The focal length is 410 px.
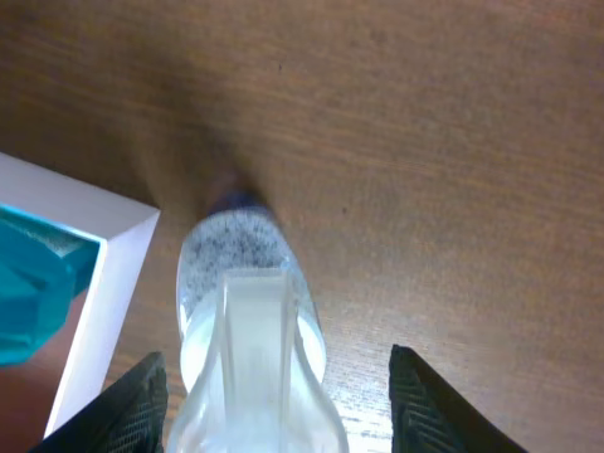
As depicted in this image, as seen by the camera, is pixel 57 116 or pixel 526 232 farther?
pixel 526 232

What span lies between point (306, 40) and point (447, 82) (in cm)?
8.2

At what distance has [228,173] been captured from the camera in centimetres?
22.6

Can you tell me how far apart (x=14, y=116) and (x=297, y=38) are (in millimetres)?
158

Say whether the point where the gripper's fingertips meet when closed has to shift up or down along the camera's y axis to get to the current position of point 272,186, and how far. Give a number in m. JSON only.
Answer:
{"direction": "up", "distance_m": 0.057}

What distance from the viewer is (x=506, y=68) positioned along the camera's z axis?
0.780ft

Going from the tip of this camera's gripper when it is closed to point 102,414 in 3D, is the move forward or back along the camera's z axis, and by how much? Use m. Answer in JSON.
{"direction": "back", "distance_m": 0.031}

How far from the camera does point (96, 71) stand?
0.207 metres

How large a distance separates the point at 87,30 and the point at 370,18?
15.1cm

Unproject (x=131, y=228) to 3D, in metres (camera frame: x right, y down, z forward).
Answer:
(-0.071, 0.001, 0.164)

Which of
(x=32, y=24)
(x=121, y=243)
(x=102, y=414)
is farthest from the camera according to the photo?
(x=32, y=24)

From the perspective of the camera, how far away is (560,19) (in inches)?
9.35

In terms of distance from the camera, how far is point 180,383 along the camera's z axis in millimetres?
242

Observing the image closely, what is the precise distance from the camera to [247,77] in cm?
21.9

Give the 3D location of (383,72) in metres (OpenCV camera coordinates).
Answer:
(0.044, -0.085, 0.229)

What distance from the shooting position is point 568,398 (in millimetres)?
280

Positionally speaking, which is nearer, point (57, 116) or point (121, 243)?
point (121, 243)

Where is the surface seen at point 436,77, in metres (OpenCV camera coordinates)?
(0.074, -0.083, 0.233)

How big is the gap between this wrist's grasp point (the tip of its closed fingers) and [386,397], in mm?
194

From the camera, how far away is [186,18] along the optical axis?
210mm

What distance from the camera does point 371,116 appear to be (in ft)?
0.761

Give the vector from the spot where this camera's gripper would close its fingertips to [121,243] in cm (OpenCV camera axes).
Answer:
(-6.2, -2.8, 6.0)

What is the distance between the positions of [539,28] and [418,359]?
0.228 m

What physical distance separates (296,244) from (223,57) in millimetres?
111

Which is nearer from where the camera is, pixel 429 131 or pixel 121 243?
pixel 121 243

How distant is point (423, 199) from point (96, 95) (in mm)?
192

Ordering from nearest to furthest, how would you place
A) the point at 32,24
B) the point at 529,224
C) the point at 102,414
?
the point at 102,414 → the point at 32,24 → the point at 529,224
